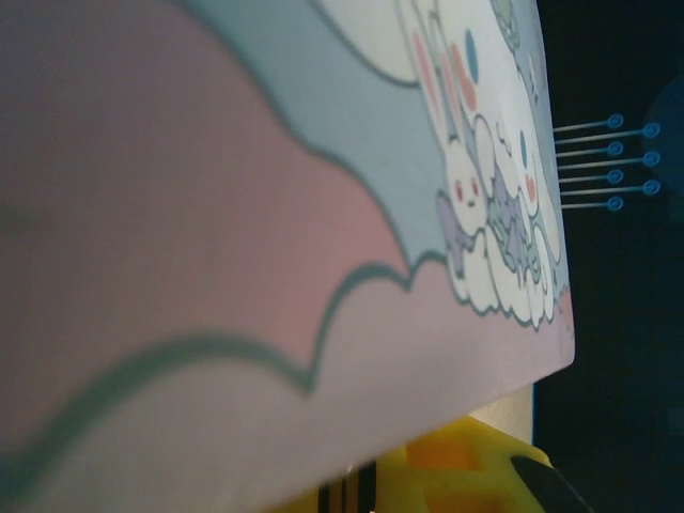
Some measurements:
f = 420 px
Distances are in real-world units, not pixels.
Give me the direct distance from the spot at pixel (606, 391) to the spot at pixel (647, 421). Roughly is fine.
0.05 metres
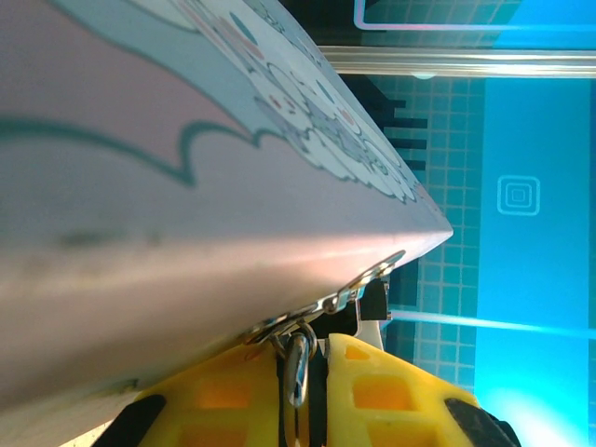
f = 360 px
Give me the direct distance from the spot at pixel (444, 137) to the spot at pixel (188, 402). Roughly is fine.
0.75 metres
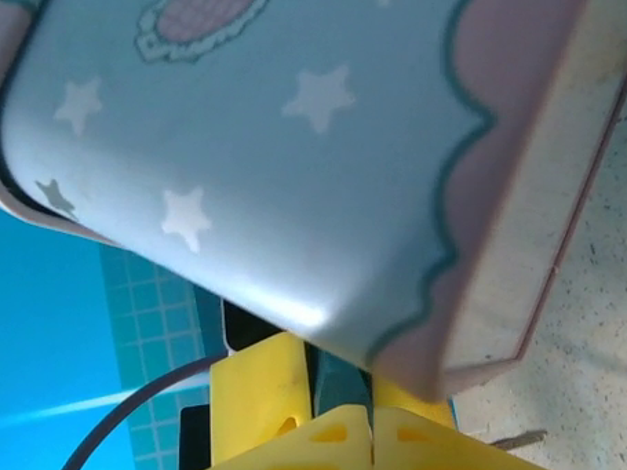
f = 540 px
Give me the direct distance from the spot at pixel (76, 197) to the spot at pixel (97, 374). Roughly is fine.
0.72 metres
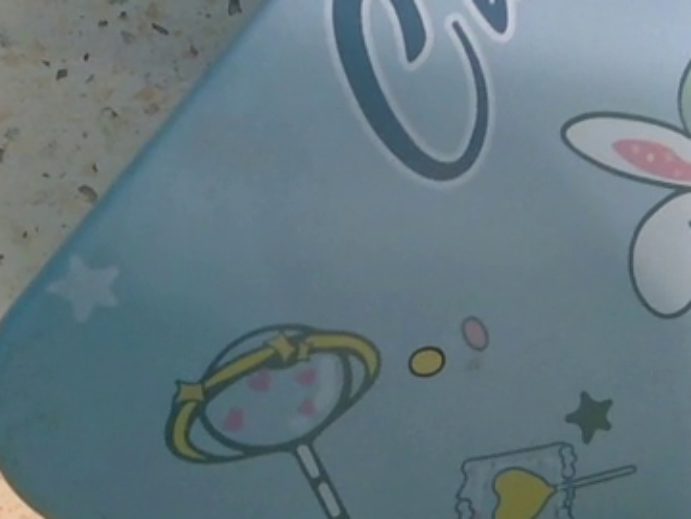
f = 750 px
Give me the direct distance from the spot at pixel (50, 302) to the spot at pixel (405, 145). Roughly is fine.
0.04 metres
